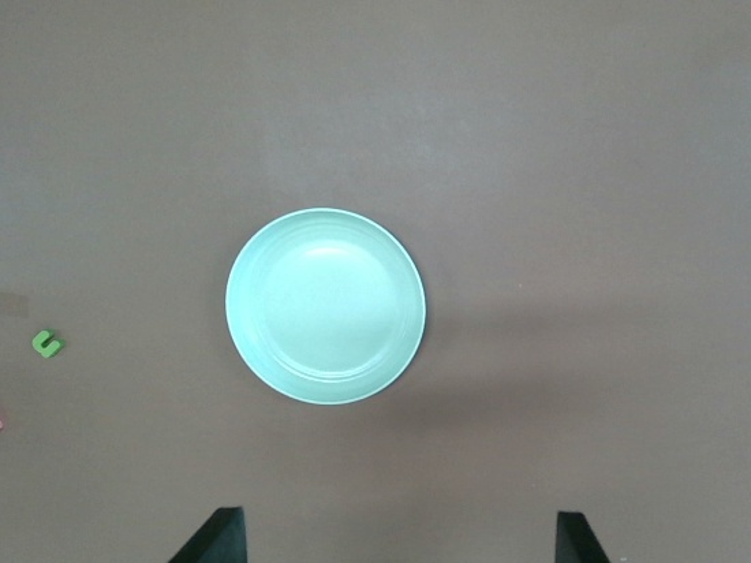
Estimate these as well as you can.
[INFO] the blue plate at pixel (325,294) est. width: 20.0 centimeters
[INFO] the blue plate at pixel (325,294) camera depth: 54.6 centimeters
